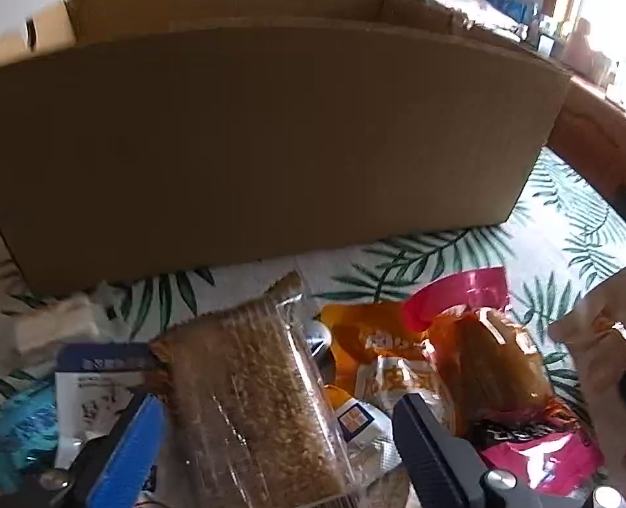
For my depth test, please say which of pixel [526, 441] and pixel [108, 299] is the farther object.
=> Pixel [108, 299]
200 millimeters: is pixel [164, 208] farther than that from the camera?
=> Nope
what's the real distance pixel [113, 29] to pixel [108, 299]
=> Approximately 253 millimeters
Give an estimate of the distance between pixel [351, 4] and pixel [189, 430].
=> Approximately 379 millimeters
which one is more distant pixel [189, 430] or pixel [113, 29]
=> Pixel [113, 29]
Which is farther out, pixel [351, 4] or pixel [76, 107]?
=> Pixel [351, 4]
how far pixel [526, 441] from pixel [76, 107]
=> Approximately 207 millimeters
